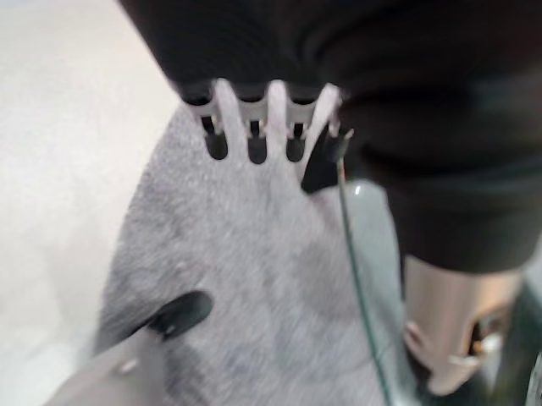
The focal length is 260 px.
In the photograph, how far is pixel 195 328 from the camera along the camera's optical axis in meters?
0.566

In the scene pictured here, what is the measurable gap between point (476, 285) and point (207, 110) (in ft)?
0.409

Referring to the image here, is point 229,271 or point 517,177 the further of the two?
point 229,271

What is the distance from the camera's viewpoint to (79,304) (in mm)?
532

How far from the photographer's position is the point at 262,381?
570mm

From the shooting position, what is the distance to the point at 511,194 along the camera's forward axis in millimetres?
46

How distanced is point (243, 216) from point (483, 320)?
608 mm

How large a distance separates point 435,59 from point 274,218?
0.641 meters

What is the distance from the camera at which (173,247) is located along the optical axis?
60.0 centimetres

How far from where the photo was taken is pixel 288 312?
2.043 ft

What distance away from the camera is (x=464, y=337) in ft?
0.241

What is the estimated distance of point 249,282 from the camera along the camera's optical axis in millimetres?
618

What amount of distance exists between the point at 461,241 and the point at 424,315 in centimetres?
3.0

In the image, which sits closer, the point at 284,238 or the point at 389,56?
the point at 389,56

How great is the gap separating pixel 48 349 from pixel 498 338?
2.273 feet

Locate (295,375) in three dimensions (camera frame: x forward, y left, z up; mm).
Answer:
(591, -43, -347)

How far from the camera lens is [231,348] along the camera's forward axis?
57.3cm

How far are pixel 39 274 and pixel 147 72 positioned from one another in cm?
56.0

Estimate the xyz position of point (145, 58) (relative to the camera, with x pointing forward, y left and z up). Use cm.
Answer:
(71.9, 36.0, 44.9)

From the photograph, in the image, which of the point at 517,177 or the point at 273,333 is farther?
the point at 273,333

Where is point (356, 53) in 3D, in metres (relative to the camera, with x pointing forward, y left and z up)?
(0.046, -0.014, 0.030)
